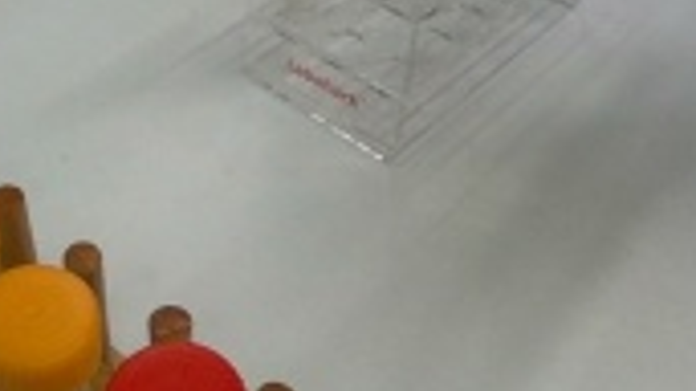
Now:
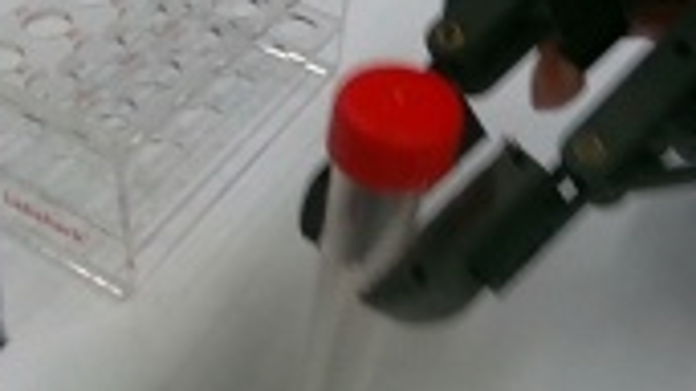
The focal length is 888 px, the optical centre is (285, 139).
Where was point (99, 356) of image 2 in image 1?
[363, 205]
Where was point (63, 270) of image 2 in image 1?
[329, 134]
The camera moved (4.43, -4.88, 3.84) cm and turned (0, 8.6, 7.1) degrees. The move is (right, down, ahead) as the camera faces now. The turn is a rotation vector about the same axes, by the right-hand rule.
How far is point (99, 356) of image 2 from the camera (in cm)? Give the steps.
Same point in image 1: (363, 205)
Lens distortion: small
Without the rotation = (363, 205) rotated by (0, -8.6, -7.1) degrees = (237, 203)
Disparity in y = 203 - 356 = -153 px
Pixels from centre = 203 - 139 = 64 px
Depth = (focal length × move down - pixels from centre × move ahead) / disparity = (888 × (-4.88) - 64 × 3.84) / (-153) = (-4333.44 - 245.76) / (-153) = -4579.2 / (-153) = 29.9 cm
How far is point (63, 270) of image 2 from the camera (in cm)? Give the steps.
Same point in image 1: (329, 134)
Lens distortion: small
Without the rotation = (329, 134) rotated by (0, -8.6, -7.1) degrees = (195, 137)
Disparity in y = 137 - 270 = -133 px
Pixels from centre = 137 - 139 = -2 px
Depth = (focal length × move down - pixels from centre × move ahead) / disparity = (888 × (-4.88) - (-2) × 3.84) / (-133) = (-4333.44 - (-7.68)) / (-133) = -4325.76 / (-133) = 32.5 cm
